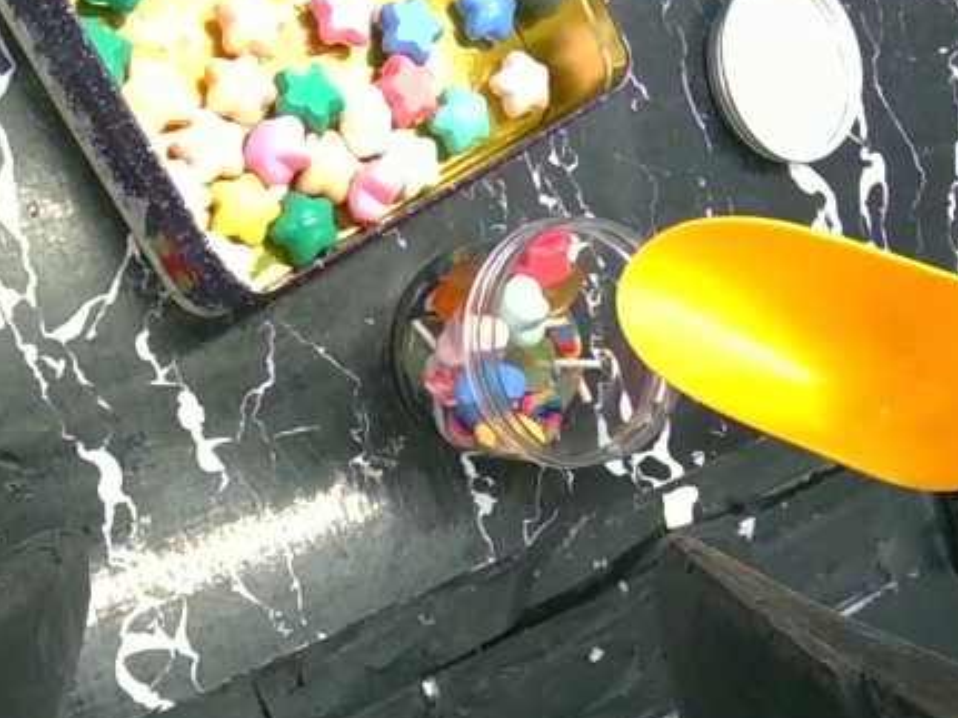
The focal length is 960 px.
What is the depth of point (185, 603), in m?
0.320
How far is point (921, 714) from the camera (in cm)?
7.8
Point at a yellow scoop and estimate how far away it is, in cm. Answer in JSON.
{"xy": [847, 347], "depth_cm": 28.4}
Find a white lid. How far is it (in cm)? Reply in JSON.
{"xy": [783, 43], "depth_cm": 42.9}
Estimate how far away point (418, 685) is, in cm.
36.4
